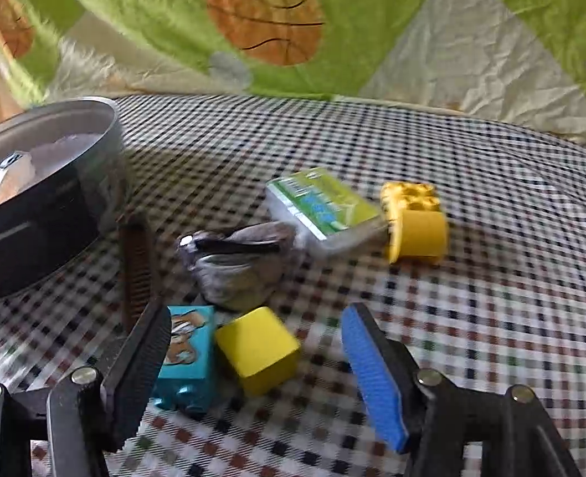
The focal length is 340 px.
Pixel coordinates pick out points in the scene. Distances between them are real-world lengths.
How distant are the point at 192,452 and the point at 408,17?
1.511ft

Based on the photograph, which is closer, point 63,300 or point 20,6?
point 63,300

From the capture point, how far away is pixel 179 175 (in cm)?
30.0

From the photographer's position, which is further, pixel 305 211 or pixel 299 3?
pixel 299 3

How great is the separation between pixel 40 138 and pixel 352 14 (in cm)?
42.7

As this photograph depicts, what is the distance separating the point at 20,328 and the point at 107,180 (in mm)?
129

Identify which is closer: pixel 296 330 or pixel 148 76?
pixel 296 330

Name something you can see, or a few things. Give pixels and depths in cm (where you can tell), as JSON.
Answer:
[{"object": "yellow block", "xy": [260, 349], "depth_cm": 14.3}, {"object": "green-labelled clear pack", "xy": [323, 213]}, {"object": "teal bear-print block", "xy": [188, 357], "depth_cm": 13.1}]

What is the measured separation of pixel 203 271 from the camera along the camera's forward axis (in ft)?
0.572

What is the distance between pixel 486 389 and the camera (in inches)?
5.69

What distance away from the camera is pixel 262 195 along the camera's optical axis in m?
0.274

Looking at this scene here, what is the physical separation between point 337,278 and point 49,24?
63.2 centimetres

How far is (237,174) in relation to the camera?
30.0 centimetres

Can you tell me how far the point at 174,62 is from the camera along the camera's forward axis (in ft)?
1.477

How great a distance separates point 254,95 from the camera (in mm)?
472

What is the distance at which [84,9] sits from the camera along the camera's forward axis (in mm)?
386

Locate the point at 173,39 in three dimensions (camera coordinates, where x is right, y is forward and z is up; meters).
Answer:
(-0.170, 0.415, 0.293)

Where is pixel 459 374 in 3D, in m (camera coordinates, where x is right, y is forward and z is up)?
(0.088, 0.153, -0.071)
